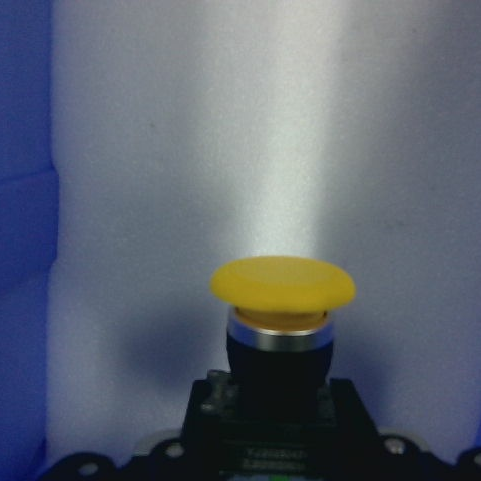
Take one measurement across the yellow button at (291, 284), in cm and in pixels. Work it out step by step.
Actual span: about 4.5 cm
Endpoints: (210, 284), (353, 284)
Span in the image = 353 - 210 = 143 px
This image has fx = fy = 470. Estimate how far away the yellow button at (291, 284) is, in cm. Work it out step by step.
Distance = focal length * actual span / span in the image = 470 * 4.5 / 143 = 14.8 cm
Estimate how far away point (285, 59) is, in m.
0.160
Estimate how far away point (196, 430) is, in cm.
12.3
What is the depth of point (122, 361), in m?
0.184
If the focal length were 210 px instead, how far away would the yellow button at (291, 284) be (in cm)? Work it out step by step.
Distance = focal length * actual span / span in the image = 210 * 4.5 / 143 = 6.6 cm
